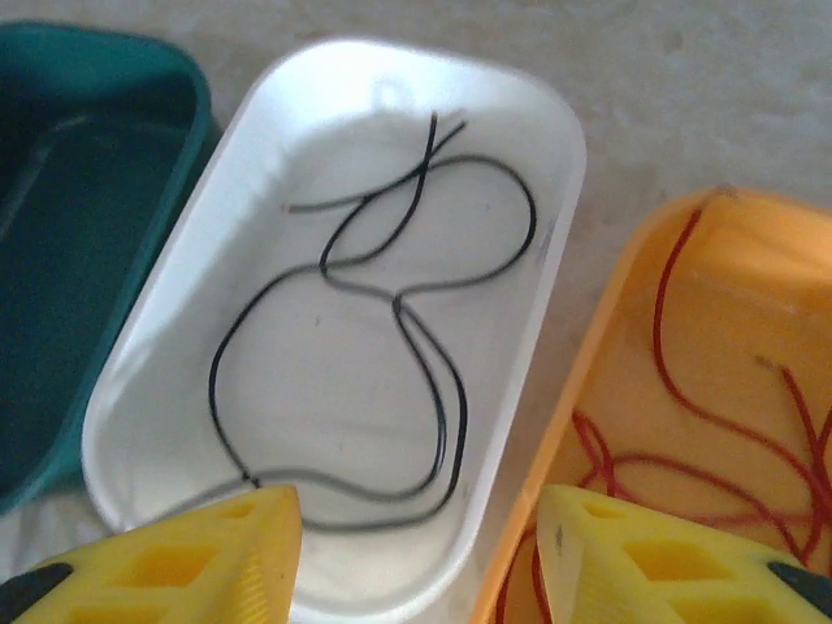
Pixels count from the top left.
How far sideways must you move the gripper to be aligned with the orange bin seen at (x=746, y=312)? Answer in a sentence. My estimate is 16.5 cm right.
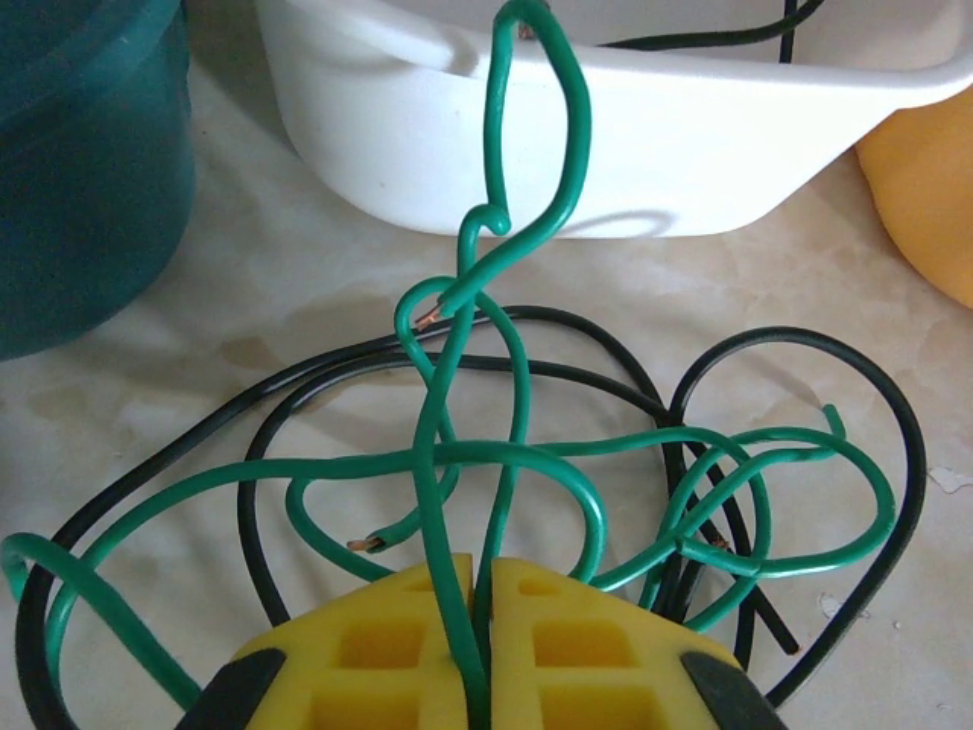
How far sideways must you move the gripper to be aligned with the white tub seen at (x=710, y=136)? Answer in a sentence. My estimate is 4.3 cm right.
